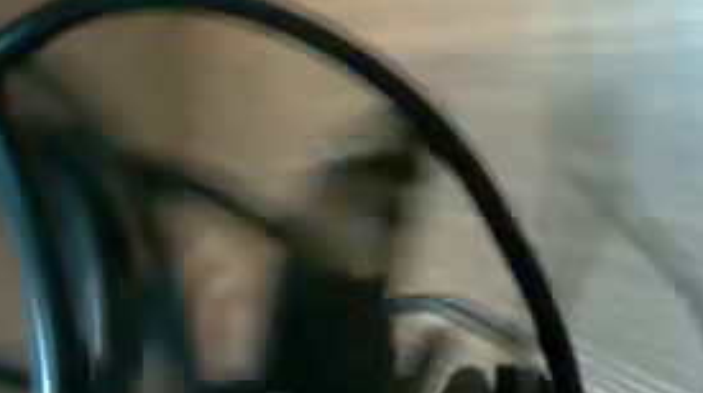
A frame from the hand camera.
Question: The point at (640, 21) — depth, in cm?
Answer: 30.7cm

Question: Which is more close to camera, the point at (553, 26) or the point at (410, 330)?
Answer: the point at (553, 26)

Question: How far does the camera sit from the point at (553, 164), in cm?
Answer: 36.1cm

